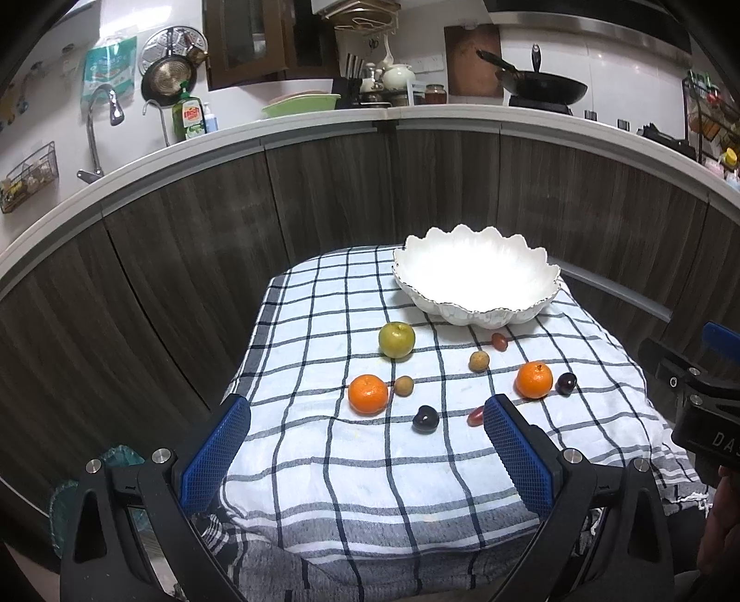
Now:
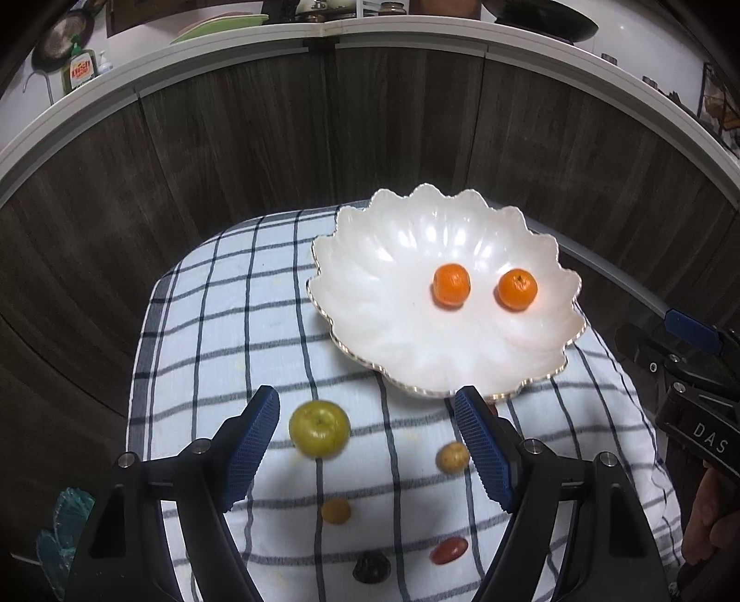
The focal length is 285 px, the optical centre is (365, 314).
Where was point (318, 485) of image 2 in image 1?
[392, 376]
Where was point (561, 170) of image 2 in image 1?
[562, 211]
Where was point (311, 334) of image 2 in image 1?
[390, 305]
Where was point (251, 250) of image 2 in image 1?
[345, 265]
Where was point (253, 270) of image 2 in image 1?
[348, 275]
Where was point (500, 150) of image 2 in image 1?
[517, 203]
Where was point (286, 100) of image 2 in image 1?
[362, 169]
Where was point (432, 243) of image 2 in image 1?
[466, 262]
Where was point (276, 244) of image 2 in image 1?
[363, 262]
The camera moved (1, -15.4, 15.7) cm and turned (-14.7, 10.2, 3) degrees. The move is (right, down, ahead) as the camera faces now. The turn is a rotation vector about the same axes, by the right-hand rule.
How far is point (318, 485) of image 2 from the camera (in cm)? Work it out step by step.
Match in image 1: (392, 376)
Lens distortion: too large to triangulate
Depth ≈ 20.0 cm
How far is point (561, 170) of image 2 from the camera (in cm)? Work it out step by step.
Match in image 1: (562, 211)
Lens distortion: too large to triangulate
Depth ≈ 38.8 cm
